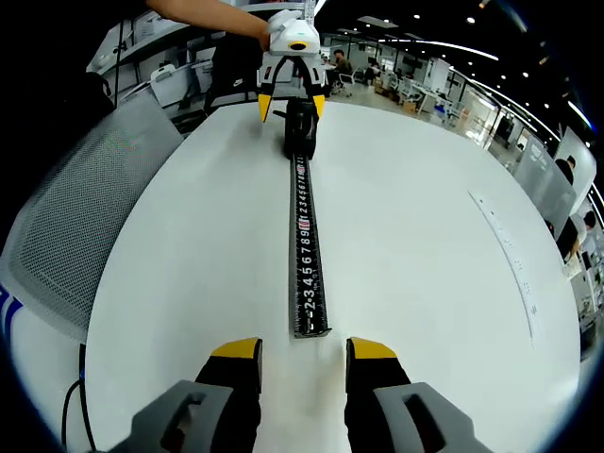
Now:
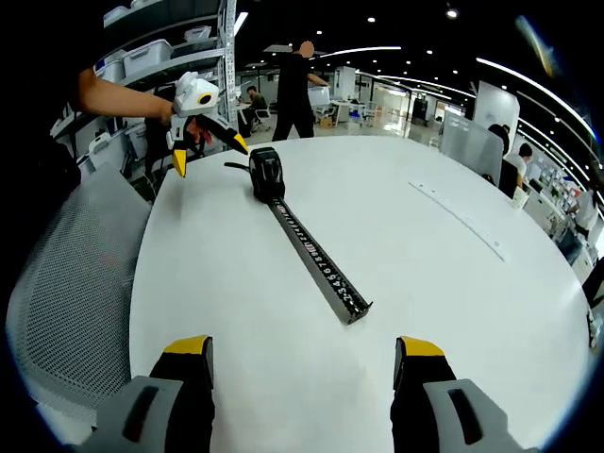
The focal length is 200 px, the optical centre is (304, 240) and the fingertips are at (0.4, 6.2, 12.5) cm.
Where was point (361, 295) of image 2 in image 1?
[326, 311]
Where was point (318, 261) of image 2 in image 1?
[303, 245]
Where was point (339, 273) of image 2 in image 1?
[318, 269]
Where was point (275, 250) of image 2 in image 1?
[267, 214]
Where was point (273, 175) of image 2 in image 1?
[301, 129]
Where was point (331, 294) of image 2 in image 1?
[293, 293]
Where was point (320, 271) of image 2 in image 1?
[296, 257]
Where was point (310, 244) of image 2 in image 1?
[306, 220]
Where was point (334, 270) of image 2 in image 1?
[315, 263]
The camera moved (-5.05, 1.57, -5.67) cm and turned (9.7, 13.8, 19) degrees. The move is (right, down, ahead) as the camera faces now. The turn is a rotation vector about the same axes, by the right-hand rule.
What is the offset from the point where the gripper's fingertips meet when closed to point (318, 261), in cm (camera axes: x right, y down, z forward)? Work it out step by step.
In image 1: (303, 245)
Lens distortion: small
Corrected for the turn = (303, 245) rotated by (-9.7, -13.8, -19) degrees = (262, 288)
Shift in x = 262 − 318 = -56 px
Pixels from centre = 262 − 304 = -42 px
Depth = (focal length × move right − pixels from centre × move ahead) ÷ shift = (200 × (-5.05) − (-42) × (-5.67)) ÷ (-56) = (-1010 − 238.14) ÷ (-56) = -1248.14 ÷ (-56) = 22.3 cm
Right of the camera = (x − centre x) × depth ÷ focal length = (318 − 304) × 22.3 ÷ 200 = 1.6 cm
Down from the camera = (y − centre y) × depth ÷ focal length = (261 − 240) × 22.3 ÷ 200 = 2.3 cm
Offset = (right, down, depth) − fingertips = (1.6, 2.3, 22.3) − (0.4, 6.2, 12.5) = (1.2, -3.9, 9.8) cm
Between the fingers? no
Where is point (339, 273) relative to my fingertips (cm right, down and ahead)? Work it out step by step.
In image 1: (318, 269)
Lens distortion: small
Corrected for the turn = (318, 269) rotated by (-9.7, -13.8, -19) degrees = (285, 306)
Shift in x = 285 − 339 = -54 px
Pixels from centre = 285 − 304 = -19 px
Depth = (focal length × move right − pixels from centre × move ahead) ÷ shift = (200 × (-5.05) − (-19) × (-5.67)) ÷ (-54) = (-1010 − 107.73) ÷ (-54) = -1117.73 ÷ (-54) = 20.7 cm
Right of the camera = (x − centre x) × depth ÷ focal length = (339 − 304) × 20.7 ÷ 200 = 3.6 cm
Down from the camera = (y − centre y) × depth ÷ focal length = (273 − 240) × 20.7 ÷ 200 = 3.4 cm
Offset = (right, down, depth) − fingertips = (3.6, 3.4, 20.7) − (0.4, 6.2, 12.5) = (3.2, -2.8, 8.2) cm
Between the fingers? no
